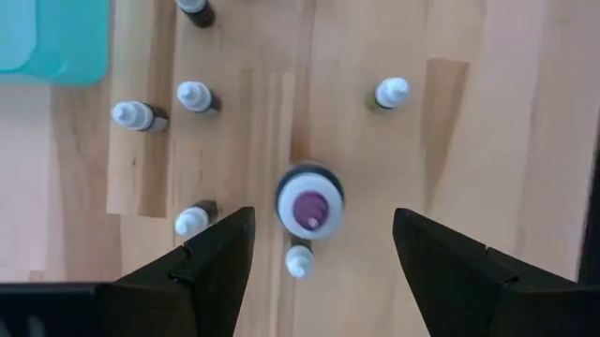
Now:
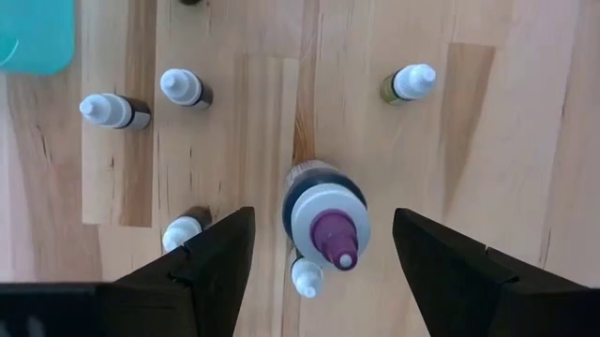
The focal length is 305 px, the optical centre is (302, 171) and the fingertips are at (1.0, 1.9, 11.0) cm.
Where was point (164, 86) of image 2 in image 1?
[180, 96]
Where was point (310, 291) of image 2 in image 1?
[300, 271]
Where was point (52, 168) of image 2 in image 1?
[84, 166]
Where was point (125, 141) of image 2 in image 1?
[146, 142]
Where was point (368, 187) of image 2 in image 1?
[353, 184]
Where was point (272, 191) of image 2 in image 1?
[270, 187]
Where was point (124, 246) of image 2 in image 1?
[141, 234]
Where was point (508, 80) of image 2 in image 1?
[481, 91]
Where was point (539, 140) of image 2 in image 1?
[511, 147]
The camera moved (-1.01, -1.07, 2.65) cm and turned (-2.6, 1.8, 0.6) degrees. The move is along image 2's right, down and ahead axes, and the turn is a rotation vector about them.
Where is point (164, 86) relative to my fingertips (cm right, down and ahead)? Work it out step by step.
Match in image 1: (180, 96)
Lens distortion: small
Corrected for the turn = (180, 96) rotated by (2.6, -1.8, -0.6) degrees = (166, 81)
Shift in y = 81 − 86 = -5 px, too small to triangulate
Estimated depth ≈ 14.6 cm
Right of the camera = (x − centre x) × depth ÷ focal length = (164 − 302) × 14.6 ÷ 305 = -6.6 cm
Down from the camera = (y − centre y) × depth ÷ focal length = (86 − 171) × 14.6 ÷ 305 = -4.1 cm
Offset = (right, down, depth) − fingertips = (-6.6, -4.1, 14.6) − (1.0, 1.9, 11.0) = (-7.6, -6.0, 3.6) cm
Between the fingers? no
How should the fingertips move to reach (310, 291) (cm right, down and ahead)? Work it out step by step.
Match in image 1: (300, 271)
Lens distortion: small
Corrected for the turn = (300, 271) rotated by (2.6, -1.8, -0.6) degrees = (291, 256)
Shift in y = 256 − 291 = -35 px
Pixels from centre = 256 − 171 = 85 px
Depth = (focal length × move down − pixels from centre × move ahead) ÷ shift = (305 × (-1.07) − 85 × 2.65) ÷ (-35) = (-326.35 − 225.25) ÷ (-35) = -551.6 ÷ (-35) = 15.8 cm
Right of the camera = (x − centre x) × depth ÷ focal length = (310 − 302) × 15.8 ÷ 305 = 0.4 cm
Down from the camera = (y − centre y) × depth ÷ focal length = (291 − 171) × 15.8 ÷ 305 = 6.2 cm
Offset = (right, down, depth) − fingertips = (0.4, 6.2, 15.8) − (1.0, 1.9, 11.0) = (-0.6, 4.3, 4.8) cm
Between the fingers? no
